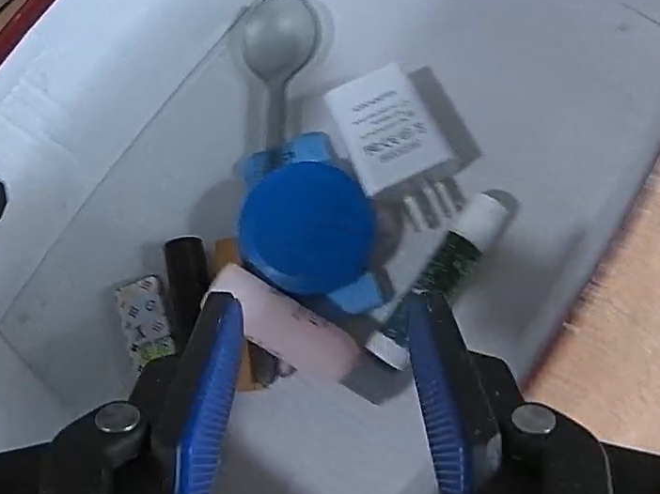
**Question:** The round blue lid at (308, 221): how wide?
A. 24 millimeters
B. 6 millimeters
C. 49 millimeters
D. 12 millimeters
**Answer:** C

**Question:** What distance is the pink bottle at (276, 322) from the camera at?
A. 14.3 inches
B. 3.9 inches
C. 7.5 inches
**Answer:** C

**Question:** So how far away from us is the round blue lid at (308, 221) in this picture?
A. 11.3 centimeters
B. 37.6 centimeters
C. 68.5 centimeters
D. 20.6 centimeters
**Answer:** D

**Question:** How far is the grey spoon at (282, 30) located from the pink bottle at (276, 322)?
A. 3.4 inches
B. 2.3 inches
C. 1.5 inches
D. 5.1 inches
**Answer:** D

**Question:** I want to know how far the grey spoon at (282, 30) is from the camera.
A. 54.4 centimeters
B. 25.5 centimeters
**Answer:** B

